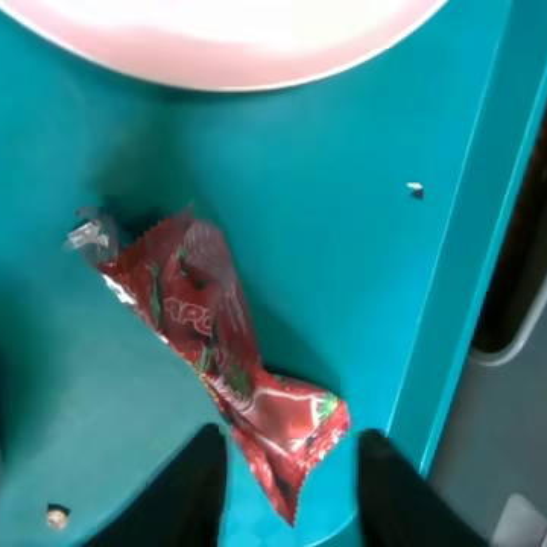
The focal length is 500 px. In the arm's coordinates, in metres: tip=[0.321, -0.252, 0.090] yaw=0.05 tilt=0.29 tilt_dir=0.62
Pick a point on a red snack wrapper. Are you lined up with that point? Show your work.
Red snack wrapper: at (216, 342)
Where the gripper would land: (238, 316)
Gap right in the picture ~ -0.009 m
Gap up in the picture ~ 0.002 m
Picture right, in the arm's axes = (cos(yaw), sin(yaw)) = (cos(0.05), sin(0.05)) = (0.999, 0.050)
Picture up, in the arm's axes = (-sin(yaw), cos(yaw)) = (-0.050, 0.999)
Move = gap right * picture right + gap up * picture up = -0.009 * (0.999, 0.050) + 0.002 * (-0.050, 0.999) = (-0.009, 0.002) m
New position = tip + move = (0.321, -0.252) + (-0.009, 0.002) = (0.312, -0.250) m
Length of the move = sqrt((-0.009)**2 + 0.002**2) = 0.009 m
Lined up (within 0.02 m)? 0.009 < 0.02, so yes
